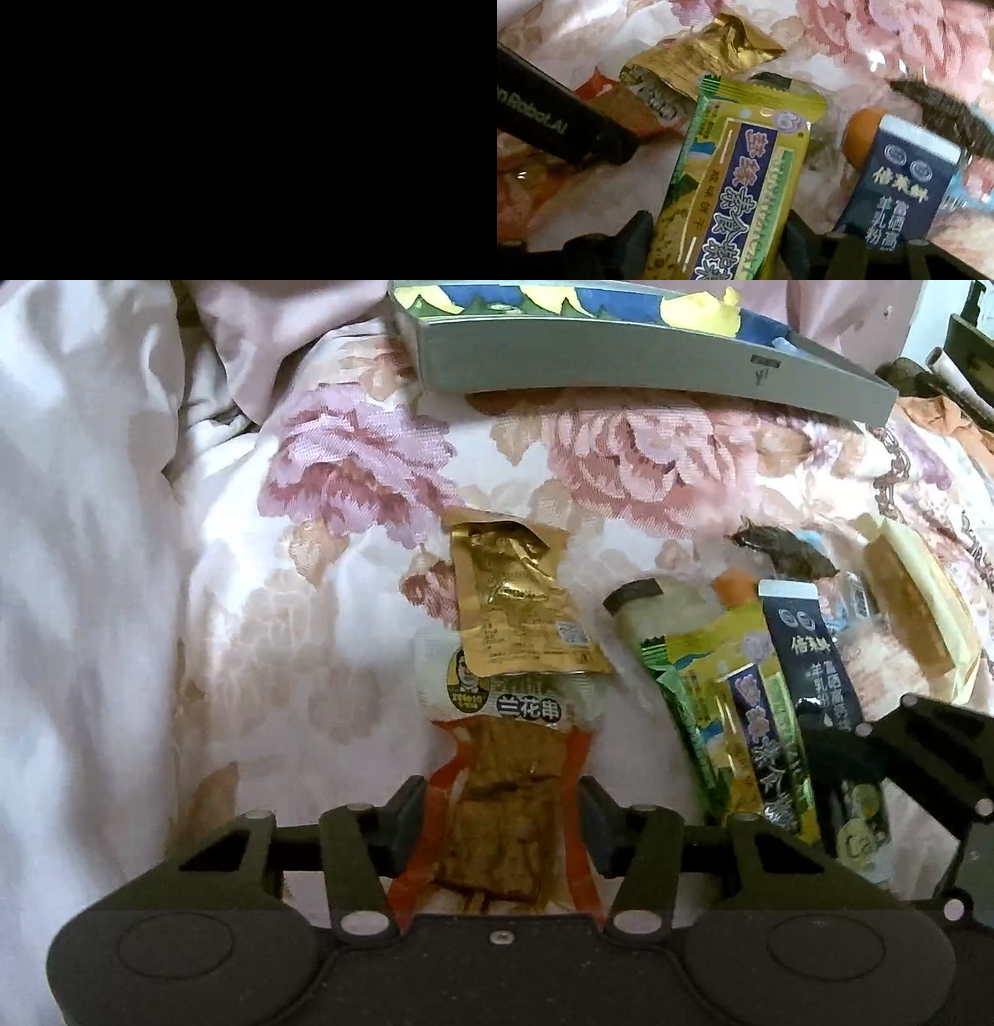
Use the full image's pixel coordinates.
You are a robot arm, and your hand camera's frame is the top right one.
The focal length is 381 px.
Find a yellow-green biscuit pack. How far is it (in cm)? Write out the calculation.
Location: (727, 204)
Opposite edges: (670, 187), (785, 221)
Size in the image = sqrt((785 - 670)**2 + (221 - 187)**2) = 120 px
True size ~ 3.7 cm
Depth = focal length * true size / size in the image = 381 * 3.7 / 120 = 11.7 cm
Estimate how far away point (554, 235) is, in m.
0.141
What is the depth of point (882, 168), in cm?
13.8
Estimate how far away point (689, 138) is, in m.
0.124
